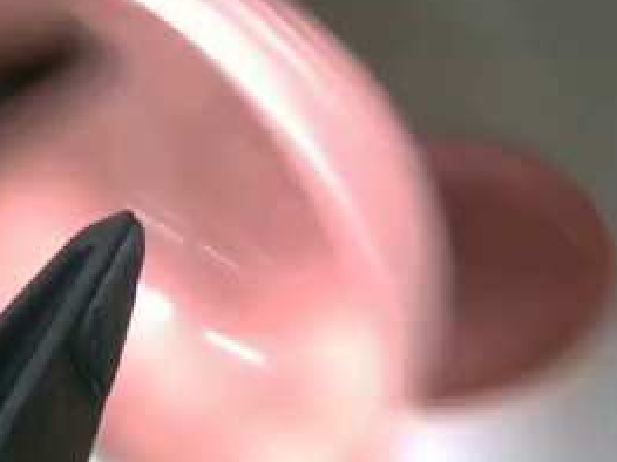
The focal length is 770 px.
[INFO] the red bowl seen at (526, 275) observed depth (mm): 353
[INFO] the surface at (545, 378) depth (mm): 321
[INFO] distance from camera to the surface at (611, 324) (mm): 331
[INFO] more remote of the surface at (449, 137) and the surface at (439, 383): surface at (449, 137)
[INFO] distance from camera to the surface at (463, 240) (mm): 373
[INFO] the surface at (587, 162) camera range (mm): 391
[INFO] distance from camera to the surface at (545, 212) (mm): 376
